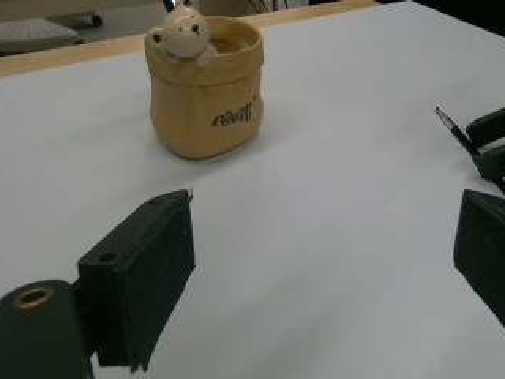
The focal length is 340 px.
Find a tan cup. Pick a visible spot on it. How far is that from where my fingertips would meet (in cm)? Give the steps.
Where the fingertips would meet: pixel (318, 211), depth: about 11.4 cm
Tan cup: pixel (205, 87), depth: about 21.8 cm
Forward = object depth - fingertip depth = 21.8 - 11.4 = 10.4 cm
Right of the fingertips: about -6.3 cm
Down from the fingertips: about -7.2 cm
Straight-line distance = sqrt(forward^2 + right^2 + down^2) = sqrt(10.4^2 + (-6.3)^2 + (-7.2)^2) = 14.1 cm
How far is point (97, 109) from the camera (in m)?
0.291
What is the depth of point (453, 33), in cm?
50.7
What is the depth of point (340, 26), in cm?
48.8
